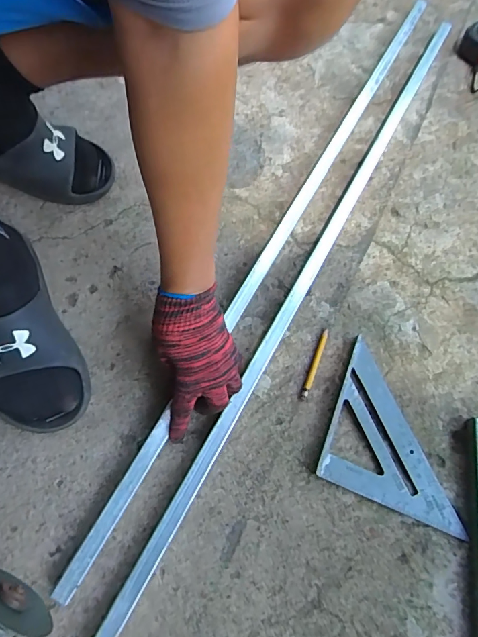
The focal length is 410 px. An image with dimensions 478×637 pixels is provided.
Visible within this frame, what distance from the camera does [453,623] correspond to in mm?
429

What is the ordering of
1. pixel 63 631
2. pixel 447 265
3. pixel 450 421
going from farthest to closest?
pixel 447 265 → pixel 450 421 → pixel 63 631

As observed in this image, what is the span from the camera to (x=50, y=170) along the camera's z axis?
1.798ft

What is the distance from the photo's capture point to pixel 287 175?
2.054ft

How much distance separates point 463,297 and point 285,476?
34.2cm

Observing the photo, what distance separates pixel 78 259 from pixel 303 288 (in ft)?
1.01

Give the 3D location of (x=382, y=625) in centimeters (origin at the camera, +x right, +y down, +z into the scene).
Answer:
(14.7, 31.4, 42.9)

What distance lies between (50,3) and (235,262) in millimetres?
339

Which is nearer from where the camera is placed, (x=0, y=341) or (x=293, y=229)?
(x=0, y=341)

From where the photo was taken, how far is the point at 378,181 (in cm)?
62.5

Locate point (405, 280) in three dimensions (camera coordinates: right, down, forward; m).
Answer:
(0.232, -0.053, 0.570)

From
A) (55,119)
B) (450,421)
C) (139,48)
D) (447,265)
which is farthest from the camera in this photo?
(55,119)

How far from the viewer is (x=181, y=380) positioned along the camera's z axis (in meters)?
0.44

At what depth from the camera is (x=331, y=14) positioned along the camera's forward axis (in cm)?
32.0

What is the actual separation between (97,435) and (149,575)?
158mm

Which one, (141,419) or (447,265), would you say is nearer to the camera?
(141,419)

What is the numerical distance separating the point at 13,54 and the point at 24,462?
0.45m

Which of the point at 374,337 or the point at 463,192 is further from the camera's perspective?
the point at 463,192

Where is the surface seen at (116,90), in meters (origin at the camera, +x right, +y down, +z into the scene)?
(-0.200, -0.373, 0.659)

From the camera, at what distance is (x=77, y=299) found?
542mm

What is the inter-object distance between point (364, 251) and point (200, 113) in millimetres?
357

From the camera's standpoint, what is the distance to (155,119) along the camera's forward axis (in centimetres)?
30.5

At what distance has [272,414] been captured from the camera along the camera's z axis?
0.50m
